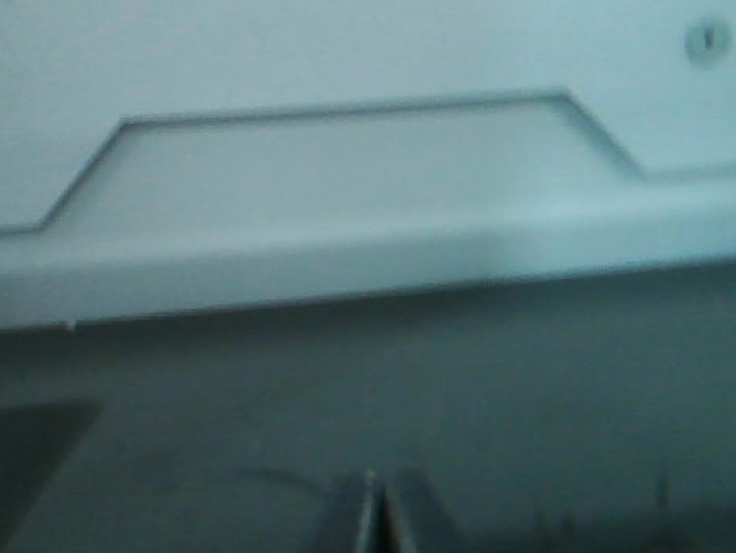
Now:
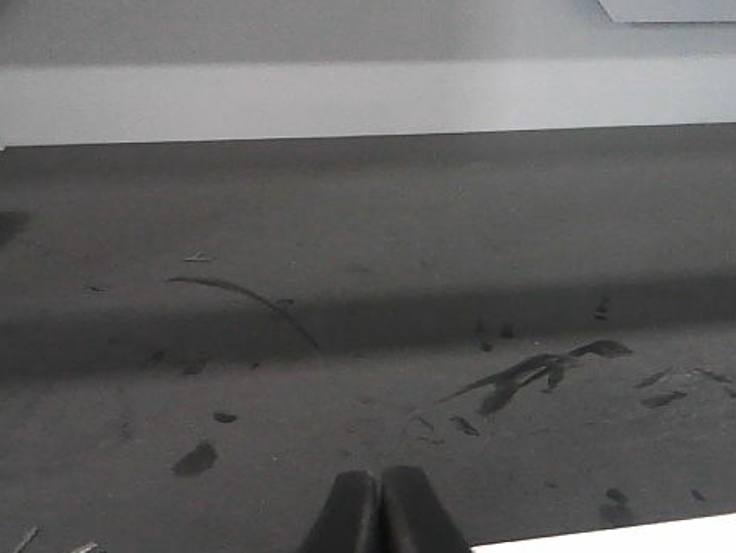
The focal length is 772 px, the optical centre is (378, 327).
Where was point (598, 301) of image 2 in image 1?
[658, 483]
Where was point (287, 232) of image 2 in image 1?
[344, 411]
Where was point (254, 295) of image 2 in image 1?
[316, 489]
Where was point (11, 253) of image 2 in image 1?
[87, 449]
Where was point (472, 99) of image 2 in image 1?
[514, 250]
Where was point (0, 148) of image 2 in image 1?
[74, 325]
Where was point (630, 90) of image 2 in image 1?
[669, 230]
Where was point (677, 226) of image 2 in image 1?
[730, 385]
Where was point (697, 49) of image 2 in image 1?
[733, 188]
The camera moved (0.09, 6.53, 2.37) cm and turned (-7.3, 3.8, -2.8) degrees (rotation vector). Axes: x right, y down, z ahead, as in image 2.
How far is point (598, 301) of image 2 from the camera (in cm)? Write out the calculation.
Same point in image 1: (658, 483)
Lens distortion: small
Corrected for the turn = (658, 483) rotated by (7.3, -3.8, 2.8) degrees = (592, 392)
Shift in y = 392 − 301 = 91 px
Pixels from centre = 392 − 327 = 65 px
Depth = (focal length × move down − pixels from centre × move ahead) ÷ shift = (772 × 6.53 − 65 × 2.37) ÷ 91 = (5041.16 − 154.05) ÷ 91 = 4887.11 ÷ 91 = 53.7 cm
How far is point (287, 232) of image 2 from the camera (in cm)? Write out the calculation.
Same point in image 1: (344, 411)
Lens distortion: small
Corrected for the turn = (344, 411) rotated by (7.3, -3.8, 2.8) degrees = (291, 309)
Shift in y = 309 − 232 = 77 px
Pixels from centre = 309 − 327 = -18 px
Depth = (focal length × move down − pixels from centre × move ahead) ÷ shift = (772 × 6.53 − (-18) × 2.37) ÷ 77 = (5041.16 − (-42.66)) ÷ 77 = 5083.82 ÷ 77 = 66.0 cm
